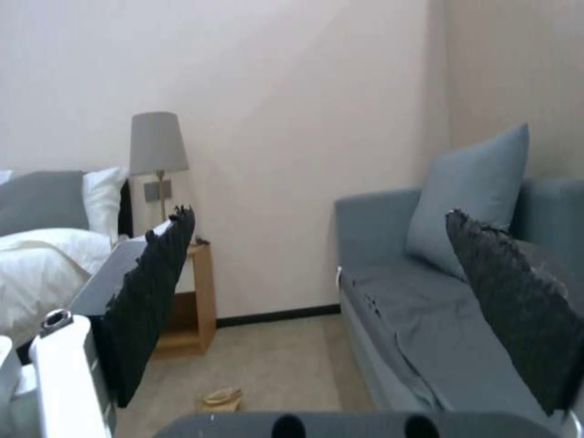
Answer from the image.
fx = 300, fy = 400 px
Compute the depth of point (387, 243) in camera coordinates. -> Point (387, 243) sits about 172.8 centimetres away.
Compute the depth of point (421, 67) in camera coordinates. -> Point (421, 67) sits about 183.7 centimetres away.
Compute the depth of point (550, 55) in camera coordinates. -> Point (550, 55) sits about 114.2 centimetres away.
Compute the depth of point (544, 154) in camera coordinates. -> Point (544, 154) sits about 119.9 centimetres away.
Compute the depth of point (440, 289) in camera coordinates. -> Point (440, 289) sits about 110.3 centimetres away.
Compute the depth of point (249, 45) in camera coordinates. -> Point (249, 45) sits about 183.2 centimetres away.
